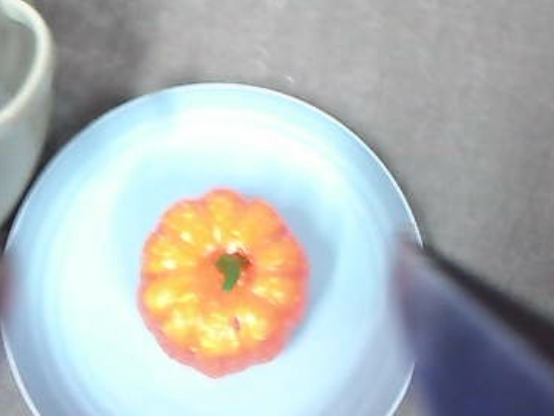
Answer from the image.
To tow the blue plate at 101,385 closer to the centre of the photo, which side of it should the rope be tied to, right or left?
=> right
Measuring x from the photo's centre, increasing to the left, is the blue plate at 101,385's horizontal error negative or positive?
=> positive
